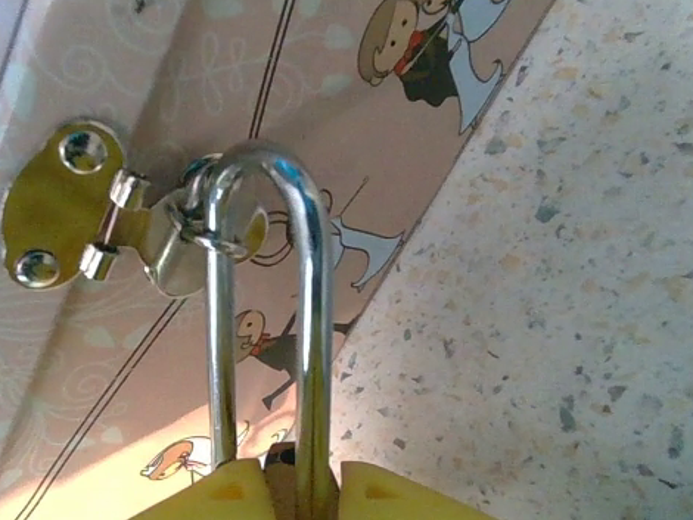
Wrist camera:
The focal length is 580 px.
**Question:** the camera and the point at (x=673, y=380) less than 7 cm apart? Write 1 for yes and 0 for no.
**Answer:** 0

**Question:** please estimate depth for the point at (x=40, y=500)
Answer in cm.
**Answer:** around 9 cm

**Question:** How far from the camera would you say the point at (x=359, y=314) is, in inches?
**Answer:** around 5 in

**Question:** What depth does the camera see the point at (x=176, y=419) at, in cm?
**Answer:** around 10 cm

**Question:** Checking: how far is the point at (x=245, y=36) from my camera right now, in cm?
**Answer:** around 7 cm

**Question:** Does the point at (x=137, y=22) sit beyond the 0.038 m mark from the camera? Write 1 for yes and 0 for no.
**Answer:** 1

